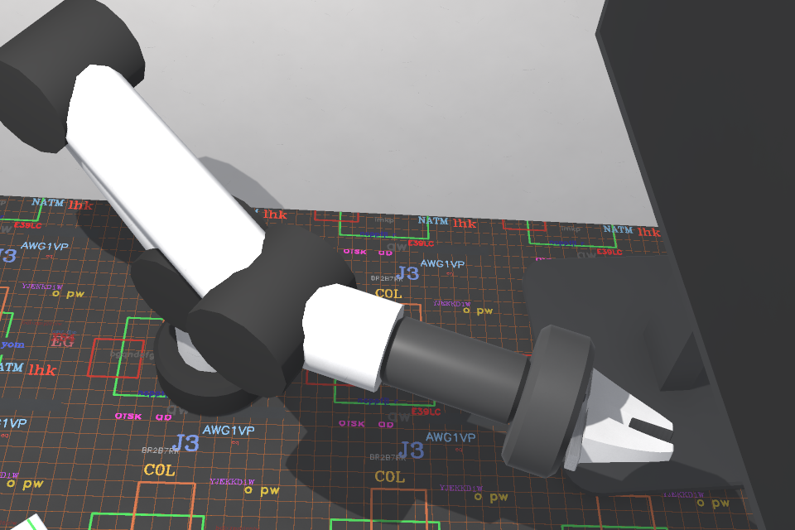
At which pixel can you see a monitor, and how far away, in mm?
(719, 244), 687 mm

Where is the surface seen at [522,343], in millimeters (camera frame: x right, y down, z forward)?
(102, 64, 854)

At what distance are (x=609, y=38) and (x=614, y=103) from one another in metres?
0.151

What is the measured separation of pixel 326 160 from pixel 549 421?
0.605 meters

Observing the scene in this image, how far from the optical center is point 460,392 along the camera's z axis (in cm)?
56.3

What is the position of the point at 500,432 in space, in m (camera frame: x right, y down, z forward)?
(0.079, 0.129, 0.801)

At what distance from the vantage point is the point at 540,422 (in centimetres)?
53.6

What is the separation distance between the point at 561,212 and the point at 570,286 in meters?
0.291

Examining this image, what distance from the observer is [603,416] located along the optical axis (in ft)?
1.843

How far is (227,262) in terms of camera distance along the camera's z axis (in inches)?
22.70

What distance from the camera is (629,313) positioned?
0.869m

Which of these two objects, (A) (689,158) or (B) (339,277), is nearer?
(B) (339,277)

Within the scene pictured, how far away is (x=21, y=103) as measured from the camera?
0.619 m

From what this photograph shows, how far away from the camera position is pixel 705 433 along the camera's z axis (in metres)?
0.804

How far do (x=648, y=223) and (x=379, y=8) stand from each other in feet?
1.395

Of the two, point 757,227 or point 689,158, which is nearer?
point 757,227

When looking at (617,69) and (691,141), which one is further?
(617,69)

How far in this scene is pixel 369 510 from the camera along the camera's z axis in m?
0.752
